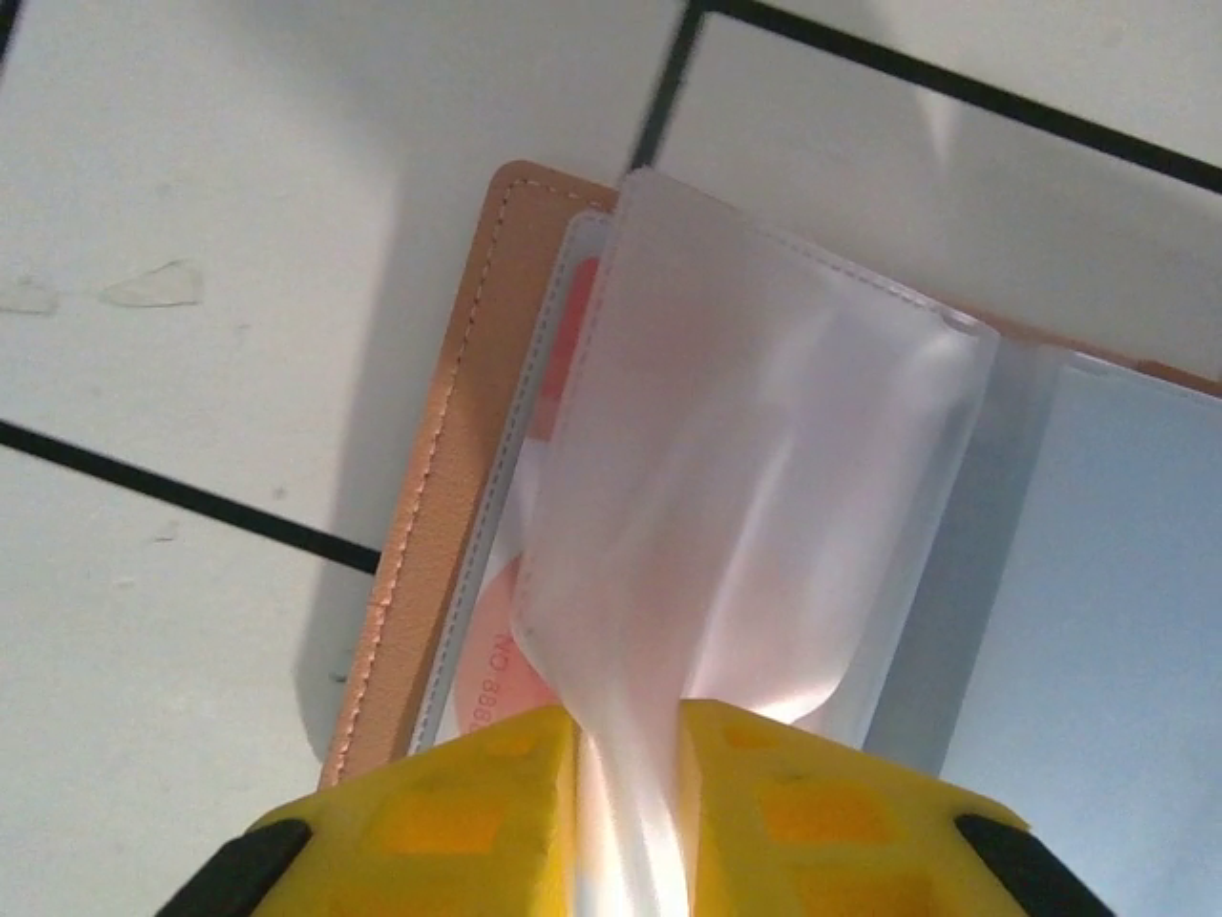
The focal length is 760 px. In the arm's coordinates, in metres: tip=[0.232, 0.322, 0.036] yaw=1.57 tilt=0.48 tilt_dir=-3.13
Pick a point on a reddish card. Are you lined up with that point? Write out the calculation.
Reddish card: at (501, 640)
Where the gripper would land: (627, 735)
Error right in the picture: about -0.017 m
Error up in the picture: about 0.010 m
Picture right, in the arm's axes = (cos(yaw), sin(yaw)) = (cos(1.57), sin(1.57)) = (0.001, 1.000)
Picture up, in the arm's axes = (-sin(yaw), cos(yaw)) = (-1.000, 0.001)
Move = error right * picture right + error up * picture up = -0.017 * (0.001, 1.000) + 0.010 * (-1.000, 0.001) = (-0.010, -0.017) m
Target = tip + move = (0.232, 0.322) + (-0.010, -0.017) = (0.222, 0.305) m
Distance to move = sqrt((-0.010)^2 + (-0.017)^2) = 0.01972 m
Lined up (within 0.02 m)? 0.01972 < 0.02, so yes
